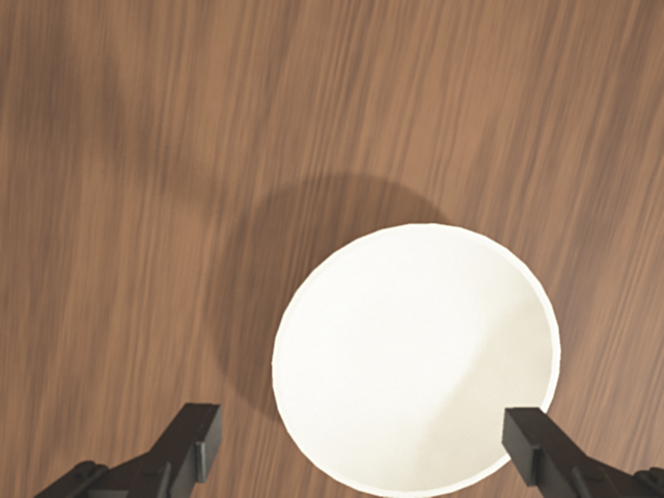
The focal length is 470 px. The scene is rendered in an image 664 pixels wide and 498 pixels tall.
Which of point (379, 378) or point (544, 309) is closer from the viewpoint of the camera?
point (544, 309)

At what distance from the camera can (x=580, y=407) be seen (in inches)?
9.22

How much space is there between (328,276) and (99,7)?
0.469 ft

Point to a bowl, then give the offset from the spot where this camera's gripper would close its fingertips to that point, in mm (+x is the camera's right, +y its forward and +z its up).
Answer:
[413,359], offset (29, 82, 0)

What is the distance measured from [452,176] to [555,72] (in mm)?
63

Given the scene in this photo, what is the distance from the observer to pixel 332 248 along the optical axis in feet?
0.694

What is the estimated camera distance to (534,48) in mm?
202

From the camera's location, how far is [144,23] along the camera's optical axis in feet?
0.624

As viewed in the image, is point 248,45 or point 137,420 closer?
point 248,45

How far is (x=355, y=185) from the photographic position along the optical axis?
0.207 m

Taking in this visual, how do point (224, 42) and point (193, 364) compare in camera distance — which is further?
point (193, 364)

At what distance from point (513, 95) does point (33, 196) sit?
0.696ft

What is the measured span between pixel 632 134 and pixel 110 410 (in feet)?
0.892

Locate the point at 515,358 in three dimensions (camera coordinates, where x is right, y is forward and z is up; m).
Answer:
(0.083, 0.212, -0.050)

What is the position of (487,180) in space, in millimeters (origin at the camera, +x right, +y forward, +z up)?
(70, 211, 31)

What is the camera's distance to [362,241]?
0.184 meters

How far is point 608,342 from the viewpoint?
22.9 cm

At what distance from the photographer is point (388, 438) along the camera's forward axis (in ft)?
0.719
